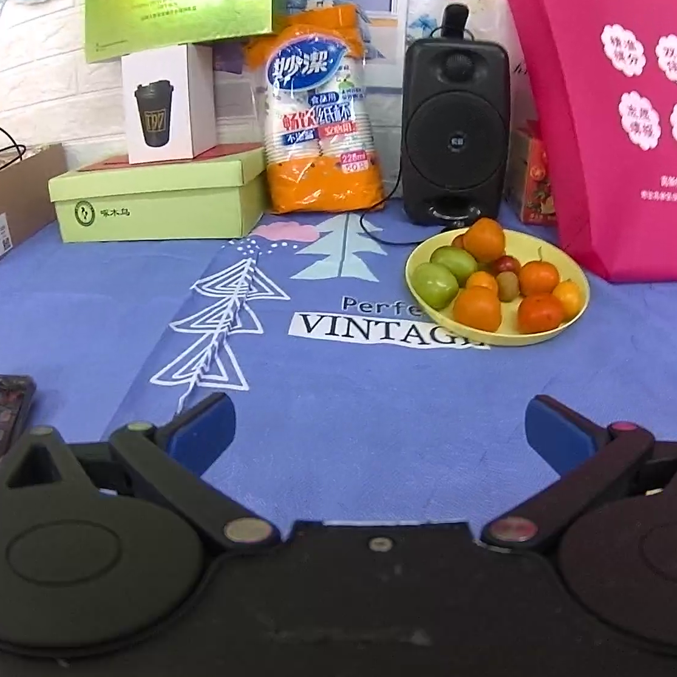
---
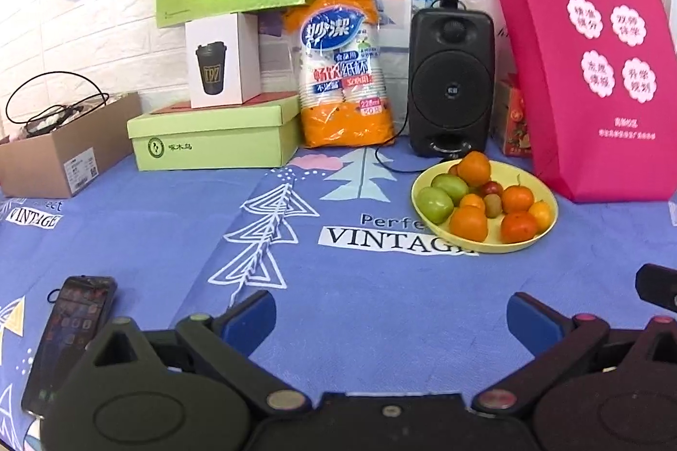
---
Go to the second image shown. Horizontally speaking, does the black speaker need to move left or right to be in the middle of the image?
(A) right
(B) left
B
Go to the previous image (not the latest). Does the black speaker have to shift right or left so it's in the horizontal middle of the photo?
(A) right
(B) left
B
